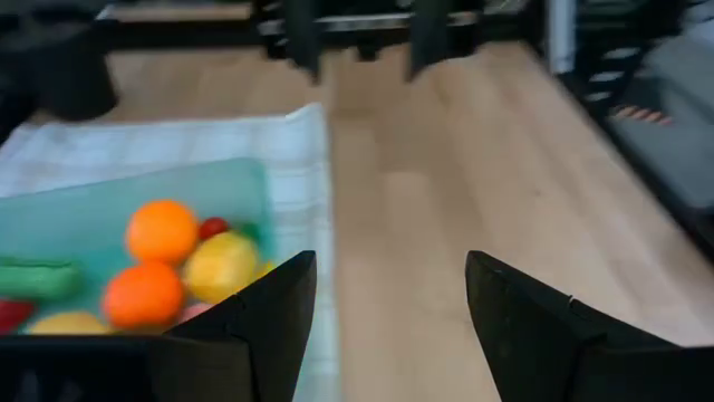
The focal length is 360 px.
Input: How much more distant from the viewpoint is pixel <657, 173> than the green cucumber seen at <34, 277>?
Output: 5.1 inches.
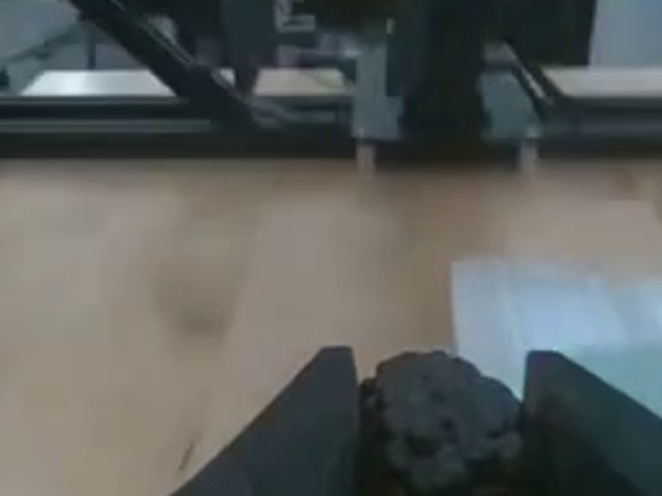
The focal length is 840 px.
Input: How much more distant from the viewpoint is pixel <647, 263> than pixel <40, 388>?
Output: 3.0 inches.
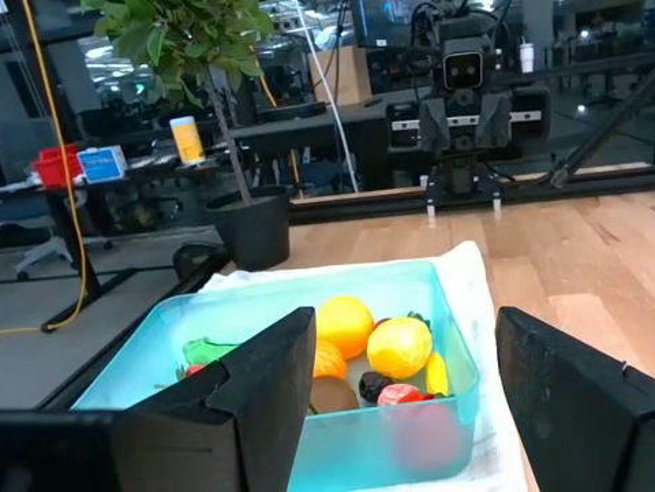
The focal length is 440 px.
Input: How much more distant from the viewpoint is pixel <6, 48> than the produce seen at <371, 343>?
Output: 125.7 inches.
